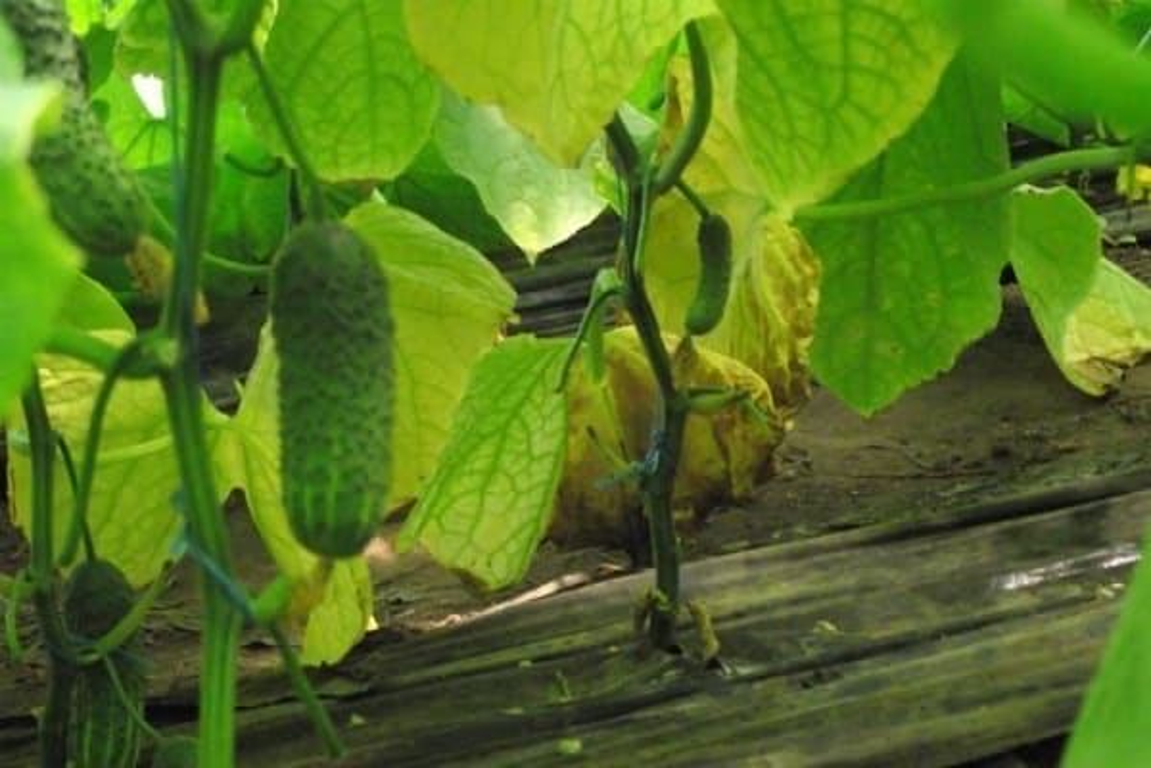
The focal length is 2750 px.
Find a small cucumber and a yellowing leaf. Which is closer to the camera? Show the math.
Small cucumber: pixel (332, 384), depth ≈ 79.9 cm
Yellowing leaf: pixel (756, 250), depth ≈ 117.8 cm
Depths: 79.9 < 117.8
Closer to the camera: small cucumber
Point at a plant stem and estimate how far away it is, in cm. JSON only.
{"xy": [666, 394], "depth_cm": 109.6}
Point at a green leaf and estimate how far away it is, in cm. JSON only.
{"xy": [916, 254], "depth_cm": 114.8}
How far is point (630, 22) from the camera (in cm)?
85.1
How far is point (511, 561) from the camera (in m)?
1.151
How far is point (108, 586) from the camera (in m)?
0.966
